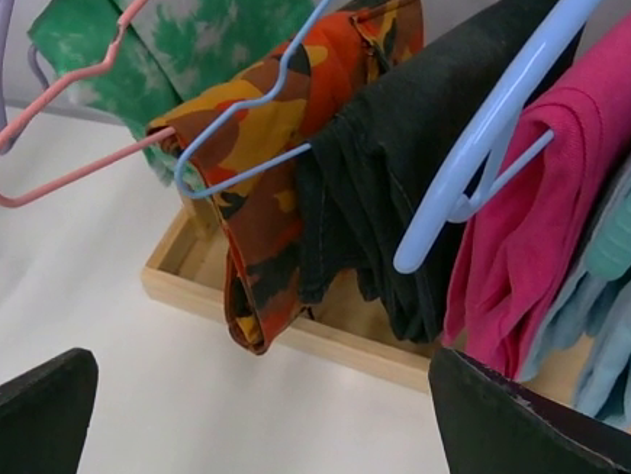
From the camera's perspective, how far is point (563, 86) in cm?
28.3

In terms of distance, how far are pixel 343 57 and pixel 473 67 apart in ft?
0.298

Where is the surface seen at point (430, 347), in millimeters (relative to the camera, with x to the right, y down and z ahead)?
(122, 118, 609)

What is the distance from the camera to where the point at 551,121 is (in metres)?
0.270

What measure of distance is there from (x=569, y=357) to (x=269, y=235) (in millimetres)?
382

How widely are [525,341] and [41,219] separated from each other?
0.651 meters

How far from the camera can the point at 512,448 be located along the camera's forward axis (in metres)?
0.101

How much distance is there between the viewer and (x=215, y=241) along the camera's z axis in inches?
28.46

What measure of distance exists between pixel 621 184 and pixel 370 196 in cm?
14.3

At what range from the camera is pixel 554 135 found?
27.1 cm

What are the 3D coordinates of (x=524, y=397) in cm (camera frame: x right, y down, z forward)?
(3.9, 3.0, 10.8)

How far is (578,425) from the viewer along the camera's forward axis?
0.311ft

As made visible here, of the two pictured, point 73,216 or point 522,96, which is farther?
point 73,216

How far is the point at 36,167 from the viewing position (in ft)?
2.688

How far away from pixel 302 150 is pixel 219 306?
31.9 cm

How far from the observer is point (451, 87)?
353 millimetres

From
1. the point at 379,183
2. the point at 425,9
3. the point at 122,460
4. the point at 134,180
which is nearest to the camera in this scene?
the point at 379,183

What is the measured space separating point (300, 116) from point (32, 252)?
1.697 ft

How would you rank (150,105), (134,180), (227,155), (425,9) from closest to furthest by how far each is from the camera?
(227,155) → (150,105) → (425,9) → (134,180)

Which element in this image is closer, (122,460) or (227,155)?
(227,155)

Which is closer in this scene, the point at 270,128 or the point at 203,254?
the point at 270,128

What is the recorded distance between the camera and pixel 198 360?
629 mm

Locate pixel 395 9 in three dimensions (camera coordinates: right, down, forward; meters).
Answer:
(0.060, -0.174, 0.455)
